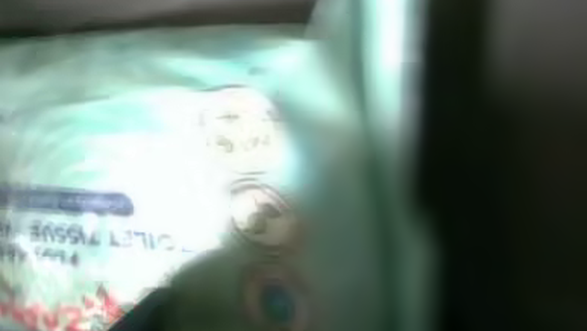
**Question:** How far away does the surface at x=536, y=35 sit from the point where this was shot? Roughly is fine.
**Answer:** ~0.07 m

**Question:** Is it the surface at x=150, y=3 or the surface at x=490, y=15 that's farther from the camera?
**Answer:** the surface at x=150, y=3

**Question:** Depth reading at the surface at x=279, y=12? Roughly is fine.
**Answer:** ~0.09 m

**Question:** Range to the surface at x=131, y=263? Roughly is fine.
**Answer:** ~0.10 m

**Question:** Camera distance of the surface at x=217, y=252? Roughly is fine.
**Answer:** ~0.09 m

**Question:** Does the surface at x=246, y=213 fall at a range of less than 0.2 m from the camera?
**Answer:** yes

